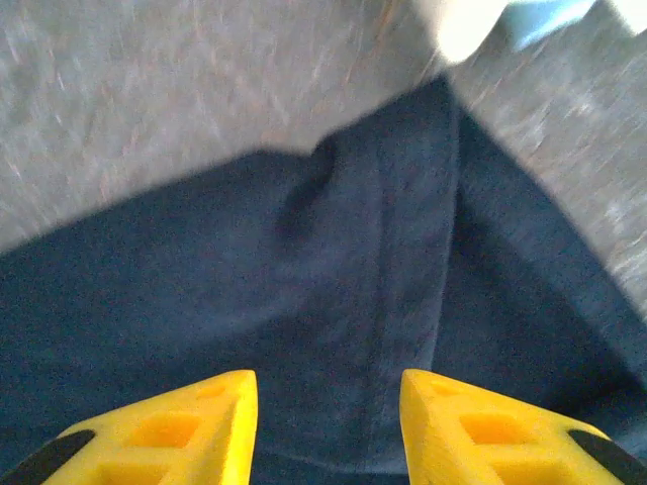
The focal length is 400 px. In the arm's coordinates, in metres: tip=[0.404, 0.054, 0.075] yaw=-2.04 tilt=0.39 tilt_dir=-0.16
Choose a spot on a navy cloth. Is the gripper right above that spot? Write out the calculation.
Navy cloth: at (382, 253)
Spot straight below the gripper: (347, 319)
Gap right in the image: about 0.013 m
Gap up in the image: about 0.026 m
Image right, in the arm's axes = (cos(yaw), sin(yaw)) = (cos(-2.04), sin(-2.04)) = (-0.452, -0.892)
Image up, in the arm's axes = (-sin(yaw), cos(yaw)) = (0.892, -0.452)
Move = gap right * image right + gap up * image up = 0.013 * (-0.452, -0.892) + 0.026 * (0.892, -0.452) = (0.017, -0.023) m
New position = tip + move = (0.404, 0.054) + (0.017, -0.023) = (0.421, 0.031) m
Distance to move = sqrt(0.017^2 + (-0.023)^2) = 0.029 m
Lined up (within 0.02 m)? 0.029 >= 0.02, so no
